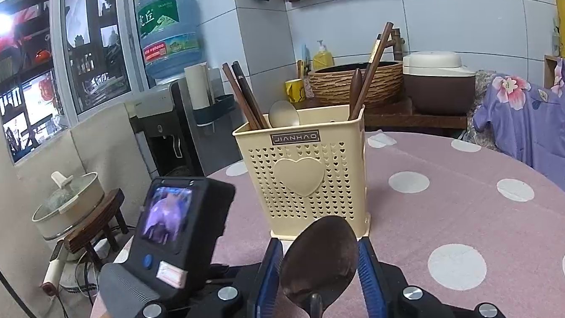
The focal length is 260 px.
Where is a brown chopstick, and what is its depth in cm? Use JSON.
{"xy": [241, 100], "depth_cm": 30.1}
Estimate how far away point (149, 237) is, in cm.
15.2
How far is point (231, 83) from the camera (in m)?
0.298
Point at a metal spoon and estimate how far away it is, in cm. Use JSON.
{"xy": [283, 115], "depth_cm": 32.2}
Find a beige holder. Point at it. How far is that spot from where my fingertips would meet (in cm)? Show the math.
Where the fingertips would meet: pixel (321, 250), depth ≈ 12.9 cm
Beige holder: pixel (306, 170), depth ≈ 27.5 cm
Ahead = object depth − fingertip depth = 27.5 − 12.9 = 14.6 cm
Right of the fingertips ≈ -1.5 cm
Down from the fingertips ≈ -4.6 cm
Straight-line distance = √(ahead² + right² + down²) = √(14.6² + (-1.5)² + (-4.6)²) = 15.4 cm
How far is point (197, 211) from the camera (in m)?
0.147
